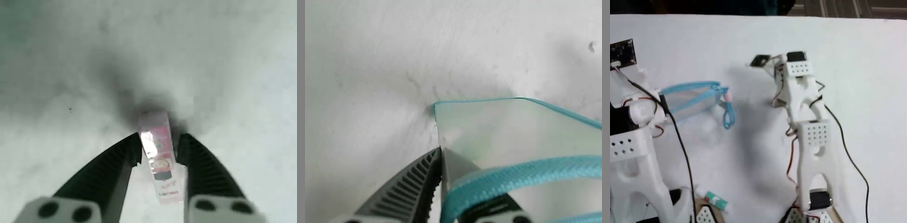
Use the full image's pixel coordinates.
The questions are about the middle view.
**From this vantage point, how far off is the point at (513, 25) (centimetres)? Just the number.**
28.8

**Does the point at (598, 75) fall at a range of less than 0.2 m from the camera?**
no

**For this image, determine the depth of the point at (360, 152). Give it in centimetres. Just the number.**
27.1

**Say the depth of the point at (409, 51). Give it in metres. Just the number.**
0.285

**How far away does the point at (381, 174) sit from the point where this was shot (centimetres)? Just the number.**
26.8

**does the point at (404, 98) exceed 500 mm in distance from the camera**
no

